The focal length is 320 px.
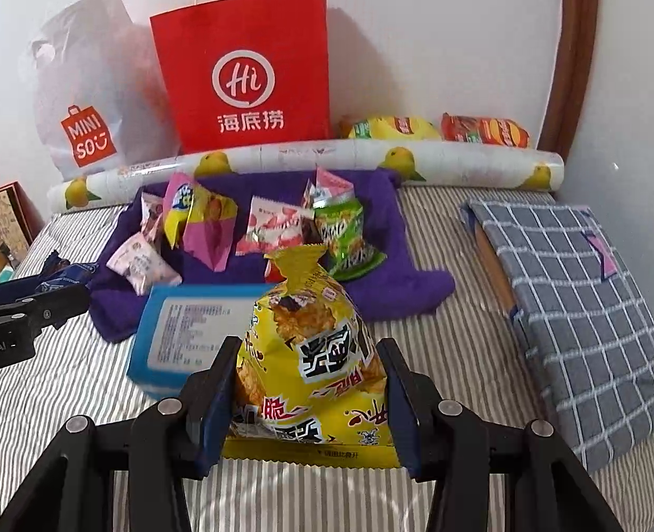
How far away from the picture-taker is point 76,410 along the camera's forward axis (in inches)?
8.53

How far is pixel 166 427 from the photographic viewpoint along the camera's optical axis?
0.215 ft

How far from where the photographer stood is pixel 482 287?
322 mm

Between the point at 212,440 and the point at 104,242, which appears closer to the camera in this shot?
the point at 212,440

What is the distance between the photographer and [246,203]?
0.410 metres

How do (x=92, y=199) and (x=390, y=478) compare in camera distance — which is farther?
(x=92, y=199)

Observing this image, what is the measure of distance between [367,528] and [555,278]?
0.983 ft

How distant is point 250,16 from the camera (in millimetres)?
296

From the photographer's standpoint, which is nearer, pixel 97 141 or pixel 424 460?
pixel 424 460

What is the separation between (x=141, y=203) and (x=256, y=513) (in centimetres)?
38.4

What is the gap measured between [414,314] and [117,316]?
0.945ft

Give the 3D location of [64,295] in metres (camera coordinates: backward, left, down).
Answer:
(-0.136, 0.146, 0.017)

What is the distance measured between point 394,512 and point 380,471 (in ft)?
0.115

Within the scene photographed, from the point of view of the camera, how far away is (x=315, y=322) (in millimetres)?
92

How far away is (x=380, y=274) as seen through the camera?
0.311 m

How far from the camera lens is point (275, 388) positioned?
90 mm

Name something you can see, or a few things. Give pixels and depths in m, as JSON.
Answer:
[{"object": "purple towel", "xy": [387, 294], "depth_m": 0.275}]

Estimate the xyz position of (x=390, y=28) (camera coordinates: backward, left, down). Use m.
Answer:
(-0.412, -0.107, -0.381)
